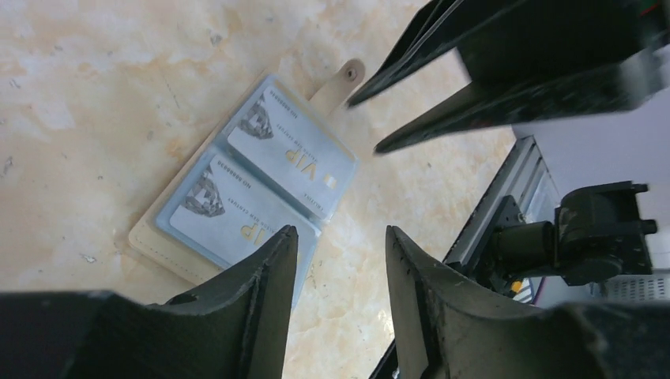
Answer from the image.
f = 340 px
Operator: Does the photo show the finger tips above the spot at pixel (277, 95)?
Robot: no
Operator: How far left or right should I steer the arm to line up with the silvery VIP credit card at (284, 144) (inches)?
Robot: 1.5 in to the left
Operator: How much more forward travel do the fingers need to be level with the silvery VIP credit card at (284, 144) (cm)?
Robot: approx. 9.1 cm
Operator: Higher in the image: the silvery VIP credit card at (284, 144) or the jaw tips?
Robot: the silvery VIP credit card at (284, 144)
